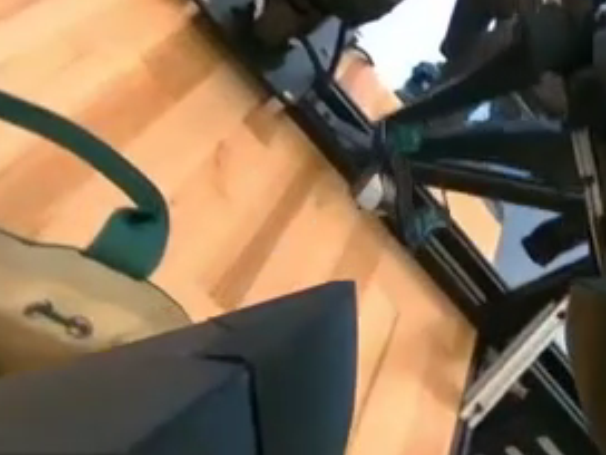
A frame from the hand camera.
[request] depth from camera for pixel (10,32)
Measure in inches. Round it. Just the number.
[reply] 19
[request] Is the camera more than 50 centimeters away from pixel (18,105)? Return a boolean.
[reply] false
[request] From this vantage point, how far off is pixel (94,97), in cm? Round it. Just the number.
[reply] 52
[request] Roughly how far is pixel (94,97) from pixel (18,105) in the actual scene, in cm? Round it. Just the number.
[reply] 22
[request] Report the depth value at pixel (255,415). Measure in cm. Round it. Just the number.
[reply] 7
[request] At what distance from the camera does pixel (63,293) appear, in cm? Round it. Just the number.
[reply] 29
